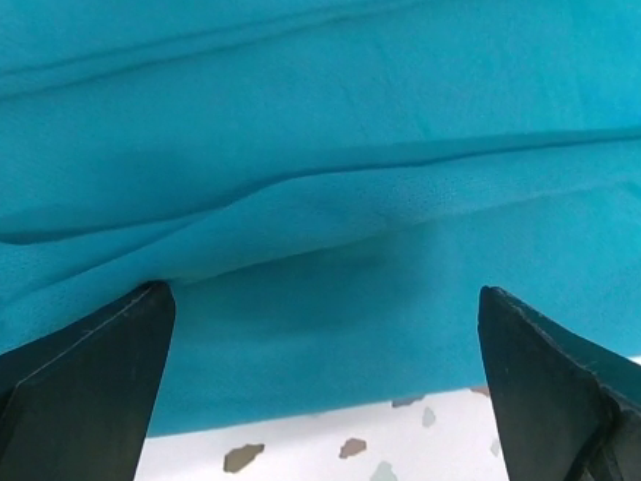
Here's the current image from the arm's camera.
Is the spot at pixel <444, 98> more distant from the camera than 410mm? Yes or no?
No
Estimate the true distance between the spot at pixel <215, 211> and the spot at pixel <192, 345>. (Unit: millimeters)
44mm
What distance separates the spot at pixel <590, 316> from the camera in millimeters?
200mm
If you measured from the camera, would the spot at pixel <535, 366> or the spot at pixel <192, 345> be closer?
The spot at pixel <535, 366>
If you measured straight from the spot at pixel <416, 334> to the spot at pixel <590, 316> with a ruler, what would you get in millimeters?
66mm
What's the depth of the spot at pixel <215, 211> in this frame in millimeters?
162mm
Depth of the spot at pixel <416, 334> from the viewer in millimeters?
190mm
